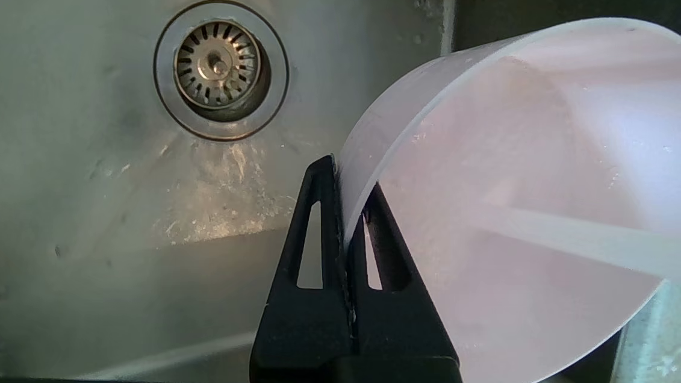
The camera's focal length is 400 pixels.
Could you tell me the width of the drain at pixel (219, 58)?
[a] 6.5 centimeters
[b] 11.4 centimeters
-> b
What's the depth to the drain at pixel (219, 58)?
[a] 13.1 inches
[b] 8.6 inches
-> a
